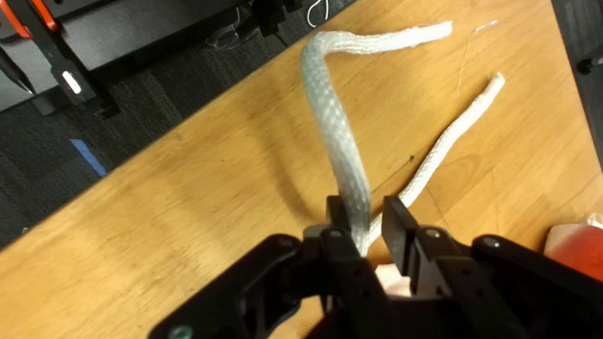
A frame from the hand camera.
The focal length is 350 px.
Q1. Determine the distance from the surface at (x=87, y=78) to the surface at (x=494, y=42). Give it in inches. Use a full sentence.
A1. The actual distance between the surface at (x=87, y=78) and the surface at (x=494, y=42) is close to 14.9 in.

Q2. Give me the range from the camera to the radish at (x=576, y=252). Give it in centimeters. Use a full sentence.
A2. The radish at (x=576, y=252) is at a depth of 36.9 cm.

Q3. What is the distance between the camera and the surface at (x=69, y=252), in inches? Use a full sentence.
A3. The surface at (x=69, y=252) is at a depth of 9.1 in.

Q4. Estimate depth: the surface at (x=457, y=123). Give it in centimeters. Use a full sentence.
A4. The surface at (x=457, y=123) has a depth from the camera of 33.2 cm.

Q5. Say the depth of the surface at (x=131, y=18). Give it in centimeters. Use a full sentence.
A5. The depth of the surface at (x=131, y=18) is 32.4 cm.

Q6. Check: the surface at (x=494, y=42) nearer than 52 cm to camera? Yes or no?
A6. yes

